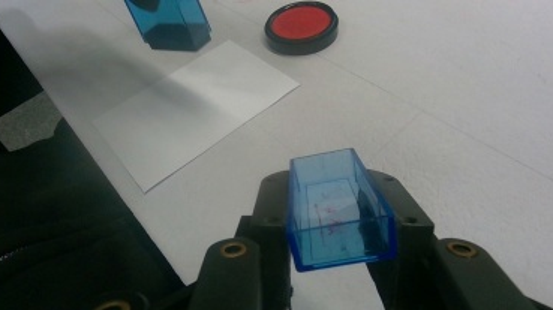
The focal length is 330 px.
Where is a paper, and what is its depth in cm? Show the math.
Location: (177, 117)
Edge pixels: (119, 157), (259, 59)
Apparent size = sqrt((259 - 119)^2 + (157 - 59)^2) = 171 px
True size: about 14.5 cm
Distance from the camera = focal length * true size / apparent size = 330 * 14.5 / 171 = 28.0 cm
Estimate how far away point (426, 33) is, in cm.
29.3
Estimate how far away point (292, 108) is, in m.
0.258
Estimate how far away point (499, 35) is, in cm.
28.0
